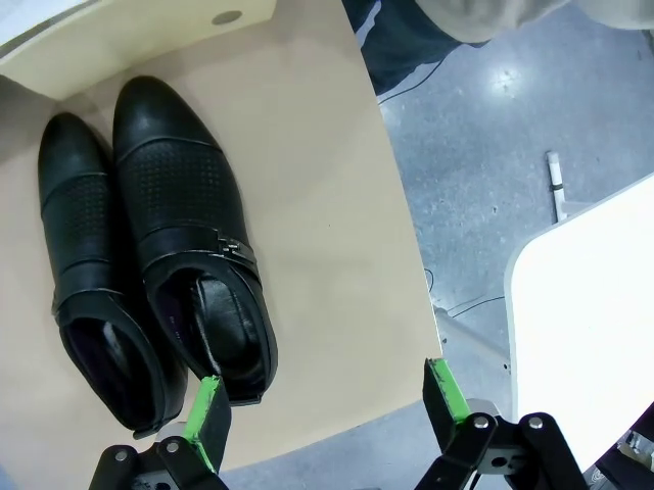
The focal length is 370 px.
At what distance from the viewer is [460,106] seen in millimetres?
1278

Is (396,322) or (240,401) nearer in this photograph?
(240,401)

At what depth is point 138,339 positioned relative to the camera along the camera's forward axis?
231 mm

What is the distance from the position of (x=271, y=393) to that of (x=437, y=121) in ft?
3.962

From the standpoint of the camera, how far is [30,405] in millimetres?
301

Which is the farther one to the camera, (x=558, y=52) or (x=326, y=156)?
(x=558, y=52)

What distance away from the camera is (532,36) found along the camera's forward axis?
4.267 ft

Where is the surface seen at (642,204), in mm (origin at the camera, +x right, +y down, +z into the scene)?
(501, -81, 431)

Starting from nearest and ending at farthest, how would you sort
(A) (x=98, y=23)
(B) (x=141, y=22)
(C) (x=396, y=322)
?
(A) (x=98, y=23) → (B) (x=141, y=22) → (C) (x=396, y=322)

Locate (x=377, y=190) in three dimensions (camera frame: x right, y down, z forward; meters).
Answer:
(0.048, -0.061, 0.340)

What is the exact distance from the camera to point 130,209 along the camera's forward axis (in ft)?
0.798

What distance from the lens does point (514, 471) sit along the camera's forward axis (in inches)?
3.31

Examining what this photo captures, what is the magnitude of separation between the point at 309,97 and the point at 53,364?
36.9 centimetres

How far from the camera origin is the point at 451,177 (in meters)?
1.316

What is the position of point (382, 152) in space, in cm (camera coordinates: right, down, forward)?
(5.3, -9.6, 33.5)

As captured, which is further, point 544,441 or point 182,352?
point 182,352

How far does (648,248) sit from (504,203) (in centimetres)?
96.9

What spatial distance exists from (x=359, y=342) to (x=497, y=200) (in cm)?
124.4

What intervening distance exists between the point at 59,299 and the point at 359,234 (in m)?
0.258

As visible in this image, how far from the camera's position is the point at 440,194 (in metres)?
1.318

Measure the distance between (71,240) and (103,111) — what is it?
0.127 meters

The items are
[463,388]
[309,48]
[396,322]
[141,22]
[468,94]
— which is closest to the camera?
[141,22]

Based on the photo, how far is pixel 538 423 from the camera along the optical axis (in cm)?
8.5
